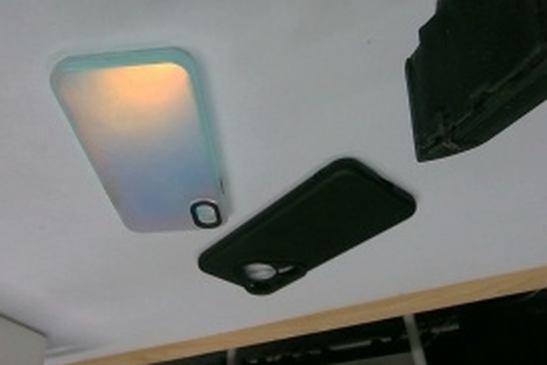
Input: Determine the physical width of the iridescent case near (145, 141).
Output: 79 mm
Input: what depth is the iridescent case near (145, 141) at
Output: 248 mm
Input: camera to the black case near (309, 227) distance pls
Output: 307 mm
